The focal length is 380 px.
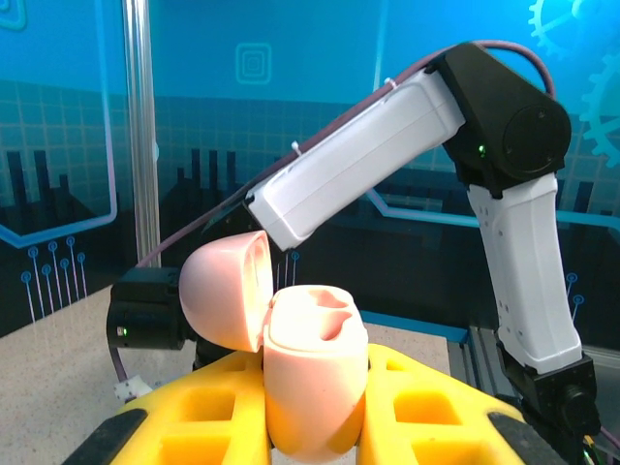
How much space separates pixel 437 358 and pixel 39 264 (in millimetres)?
706

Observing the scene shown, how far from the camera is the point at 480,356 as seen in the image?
640 millimetres

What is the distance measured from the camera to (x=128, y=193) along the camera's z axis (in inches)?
33.00

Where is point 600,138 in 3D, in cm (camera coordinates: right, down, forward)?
(47.5, -15.4, 61.0)

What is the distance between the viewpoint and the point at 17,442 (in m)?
0.42

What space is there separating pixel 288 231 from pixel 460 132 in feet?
0.56

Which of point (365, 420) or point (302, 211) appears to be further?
point (302, 211)

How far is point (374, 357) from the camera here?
0.277ft

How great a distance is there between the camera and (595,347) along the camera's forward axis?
2.247 ft

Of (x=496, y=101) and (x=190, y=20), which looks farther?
(x=190, y=20)

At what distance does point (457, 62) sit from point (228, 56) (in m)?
0.60

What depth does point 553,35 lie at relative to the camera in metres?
0.59

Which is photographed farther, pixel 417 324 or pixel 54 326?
pixel 417 324

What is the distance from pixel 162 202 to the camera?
0.88 metres

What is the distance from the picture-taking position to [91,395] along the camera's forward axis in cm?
49.4

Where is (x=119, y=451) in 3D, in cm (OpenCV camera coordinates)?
(-2.8, 3.2, 5.4)

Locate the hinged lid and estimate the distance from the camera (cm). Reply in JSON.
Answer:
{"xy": [228, 300], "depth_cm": 6.9}

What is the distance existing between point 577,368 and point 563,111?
24.6 cm
